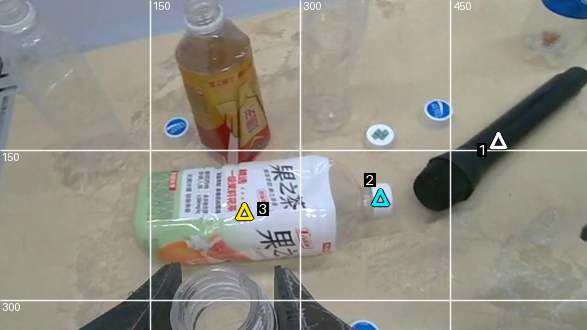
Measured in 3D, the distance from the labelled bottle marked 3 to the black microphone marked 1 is 256 mm.
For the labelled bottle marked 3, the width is 84 mm.
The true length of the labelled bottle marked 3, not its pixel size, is 221 mm.
